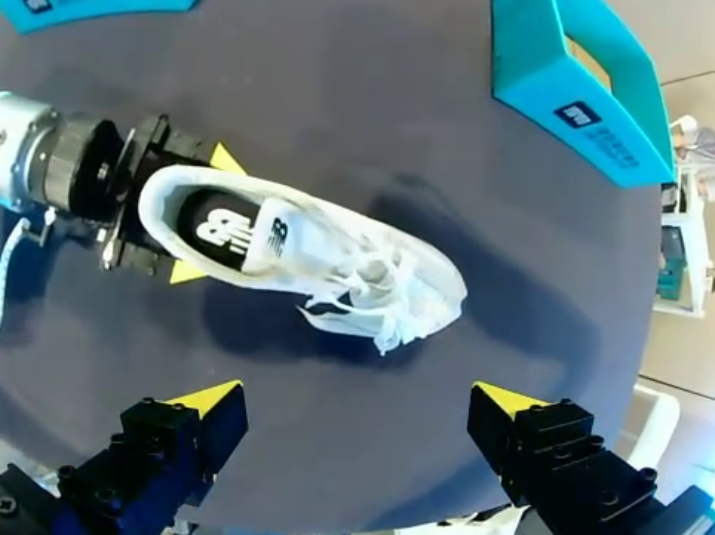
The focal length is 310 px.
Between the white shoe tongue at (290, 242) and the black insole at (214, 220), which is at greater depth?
The black insole.
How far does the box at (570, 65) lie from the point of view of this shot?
9 inches.
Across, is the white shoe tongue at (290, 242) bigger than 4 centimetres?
Yep.
